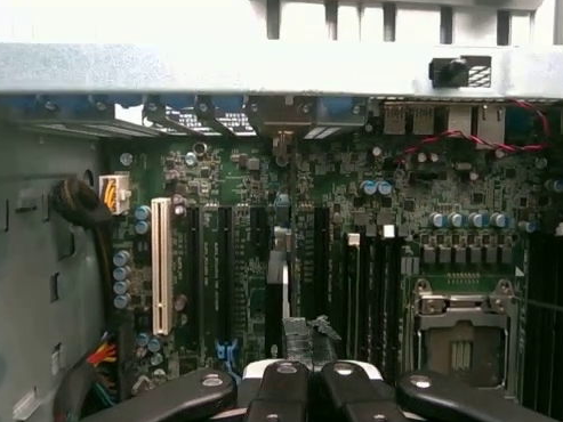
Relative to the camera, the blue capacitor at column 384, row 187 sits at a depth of 28.7 cm.
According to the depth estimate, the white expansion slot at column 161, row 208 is 27.8 cm from the camera.
